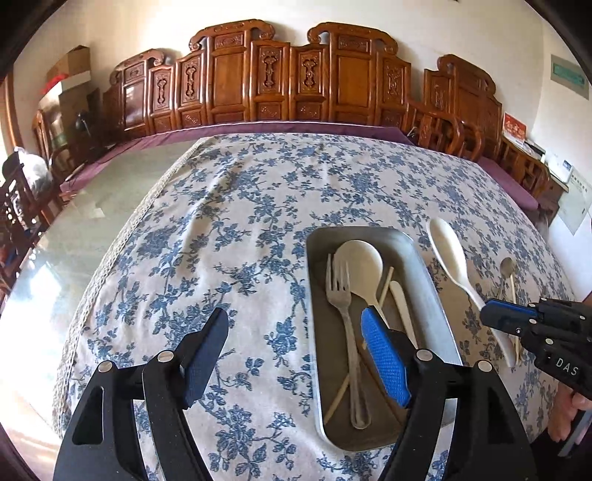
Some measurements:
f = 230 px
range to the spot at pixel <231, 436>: 14.1 cm
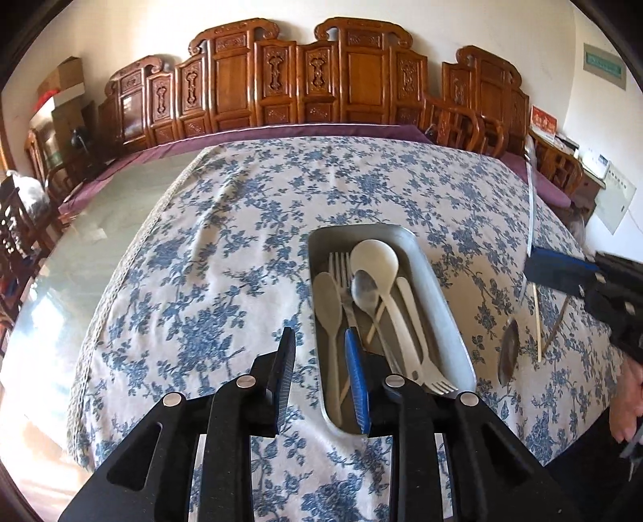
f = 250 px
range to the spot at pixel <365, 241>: 28.5 cm
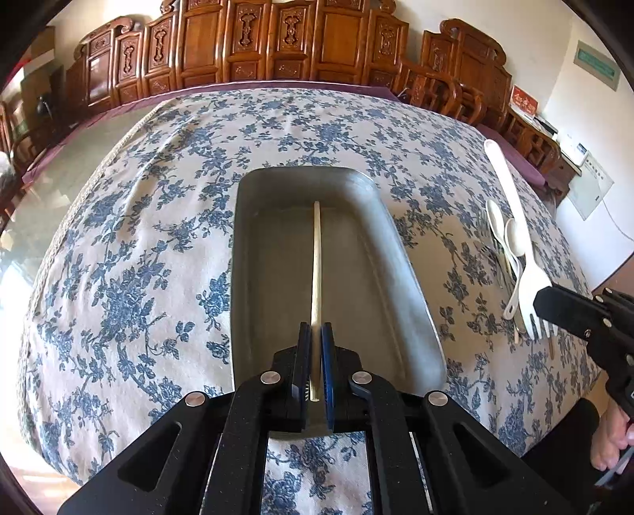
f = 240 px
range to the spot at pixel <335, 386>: 7.9 cm
